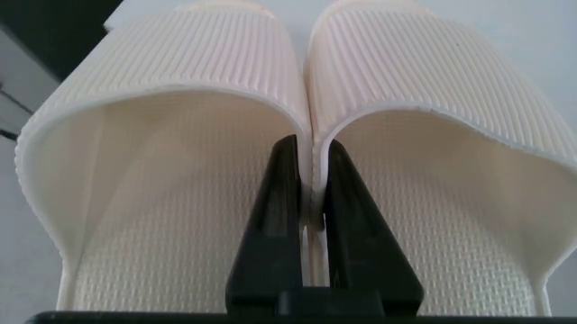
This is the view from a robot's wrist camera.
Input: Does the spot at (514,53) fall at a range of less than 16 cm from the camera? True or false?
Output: False
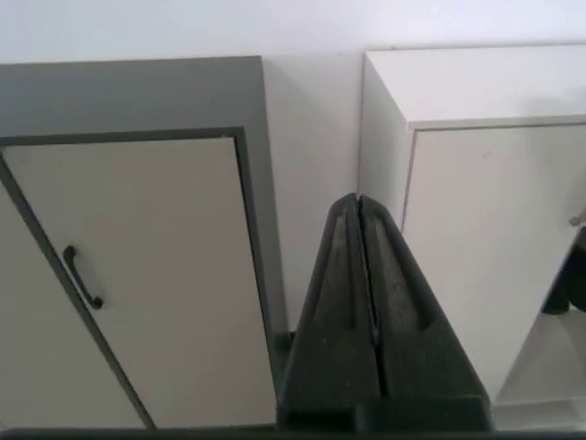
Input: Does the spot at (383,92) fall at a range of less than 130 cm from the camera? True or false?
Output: True
